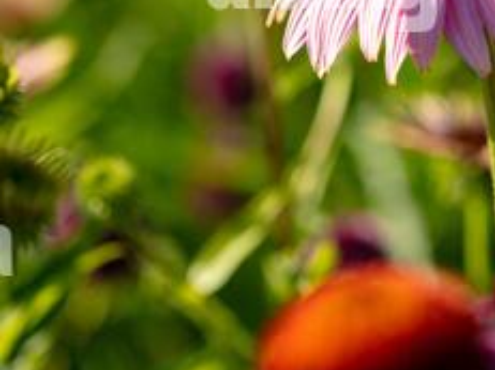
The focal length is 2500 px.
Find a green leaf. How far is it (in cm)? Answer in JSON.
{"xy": [391, 195], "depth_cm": 79.1}
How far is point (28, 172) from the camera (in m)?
0.615
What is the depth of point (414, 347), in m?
0.451
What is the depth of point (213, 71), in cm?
90.8
